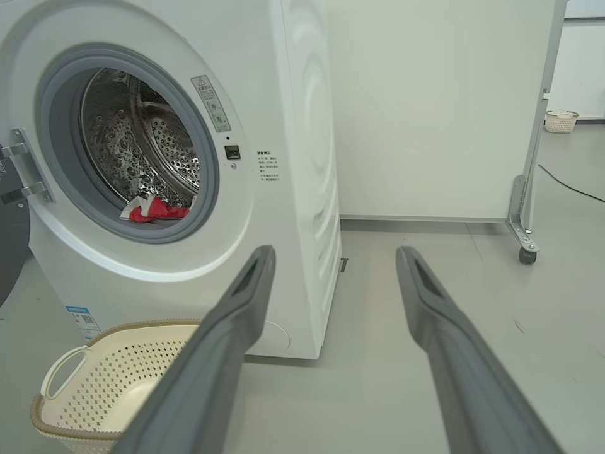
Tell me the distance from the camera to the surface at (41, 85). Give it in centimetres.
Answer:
51.6cm
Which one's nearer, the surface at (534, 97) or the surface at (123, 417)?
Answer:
The surface at (123, 417)
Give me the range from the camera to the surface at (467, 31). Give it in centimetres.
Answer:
82.7cm
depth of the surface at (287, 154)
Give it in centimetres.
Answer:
46.0cm
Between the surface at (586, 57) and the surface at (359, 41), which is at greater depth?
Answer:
The surface at (586, 57)
